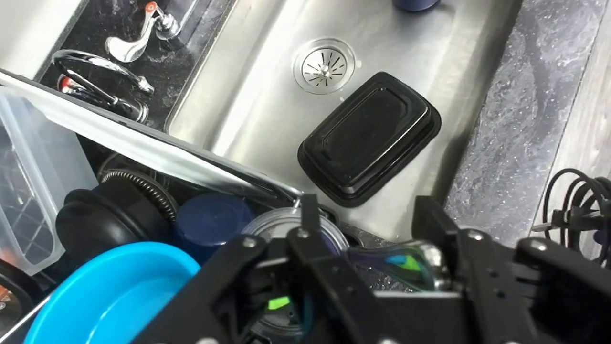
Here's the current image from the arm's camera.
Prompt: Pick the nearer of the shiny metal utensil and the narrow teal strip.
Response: narrow teal strip

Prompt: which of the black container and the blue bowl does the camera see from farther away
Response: black container

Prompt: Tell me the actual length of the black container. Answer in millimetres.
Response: 222

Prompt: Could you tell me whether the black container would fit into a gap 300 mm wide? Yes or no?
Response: Yes.

